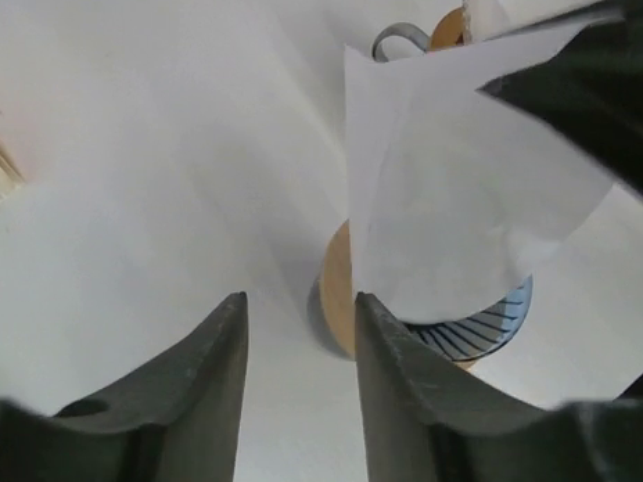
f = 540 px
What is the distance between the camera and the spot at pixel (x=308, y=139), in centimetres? 50.2 cm.
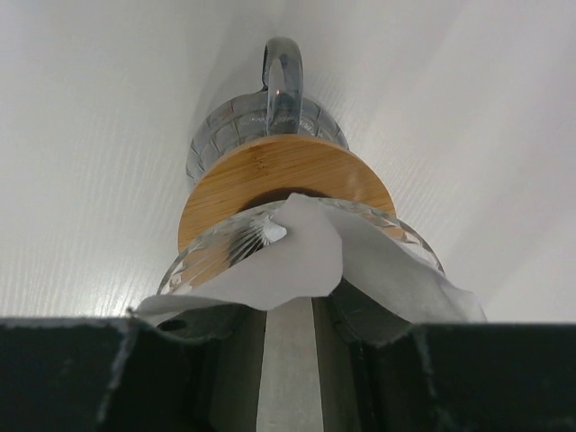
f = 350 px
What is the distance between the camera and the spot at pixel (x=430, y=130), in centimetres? 25.1 cm.
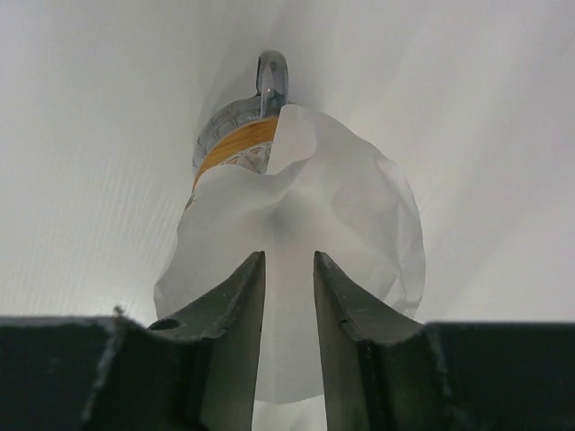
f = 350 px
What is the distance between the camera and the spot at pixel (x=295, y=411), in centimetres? 40.4 cm.
